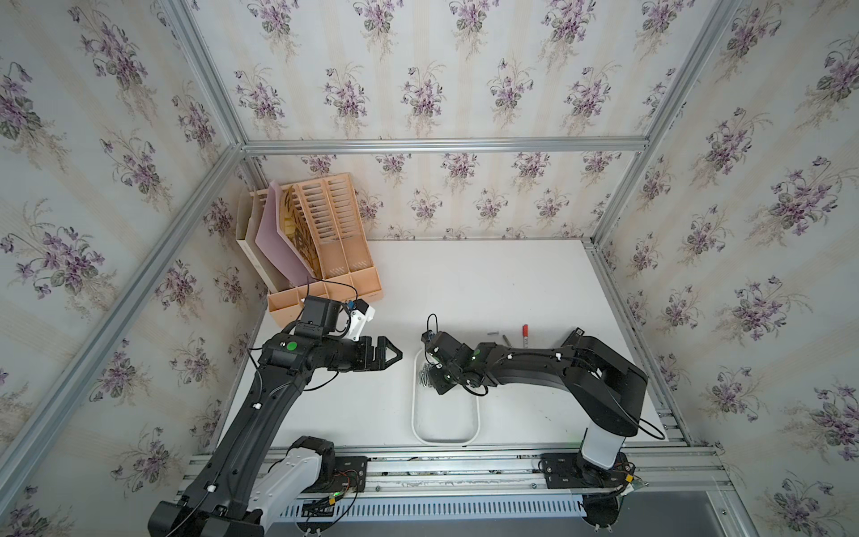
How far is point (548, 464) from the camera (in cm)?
75.4
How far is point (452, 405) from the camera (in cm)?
85.0
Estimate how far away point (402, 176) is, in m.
1.080
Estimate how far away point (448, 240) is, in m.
1.259
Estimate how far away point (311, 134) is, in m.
0.967
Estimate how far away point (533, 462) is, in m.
0.784
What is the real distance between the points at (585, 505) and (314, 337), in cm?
68.4
